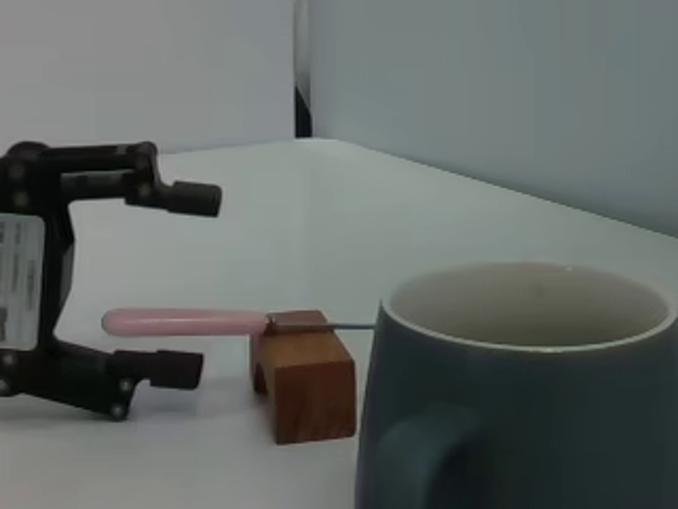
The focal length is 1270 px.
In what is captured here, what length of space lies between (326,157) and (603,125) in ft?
0.827

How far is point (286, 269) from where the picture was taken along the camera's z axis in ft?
2.217

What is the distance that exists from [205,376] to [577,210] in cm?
35.0

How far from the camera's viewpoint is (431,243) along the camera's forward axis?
0.726 meters

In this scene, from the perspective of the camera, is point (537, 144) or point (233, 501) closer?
point (233, 501)

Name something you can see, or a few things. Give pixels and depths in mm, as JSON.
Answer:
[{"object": "spoon", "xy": [191, 324], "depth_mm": 480}]

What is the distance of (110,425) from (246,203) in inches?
13.68

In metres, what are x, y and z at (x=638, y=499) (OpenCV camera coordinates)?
(0.072, 0.059, 0.310)

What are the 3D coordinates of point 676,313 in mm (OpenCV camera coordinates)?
(86, 15, 322)

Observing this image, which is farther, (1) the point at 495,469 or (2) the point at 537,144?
(2) the point at 537,144

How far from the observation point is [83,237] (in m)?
0.738

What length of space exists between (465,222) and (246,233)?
0.132 metres

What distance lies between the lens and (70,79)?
0.916 m

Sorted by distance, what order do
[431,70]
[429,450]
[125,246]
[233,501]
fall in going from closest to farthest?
[429,450], [233,501], [125,246], [431,70]

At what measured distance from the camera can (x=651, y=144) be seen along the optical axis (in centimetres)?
74.1

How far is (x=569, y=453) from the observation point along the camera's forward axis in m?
0.303

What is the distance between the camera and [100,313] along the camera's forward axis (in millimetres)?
608

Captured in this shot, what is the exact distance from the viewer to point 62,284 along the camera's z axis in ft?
1.556
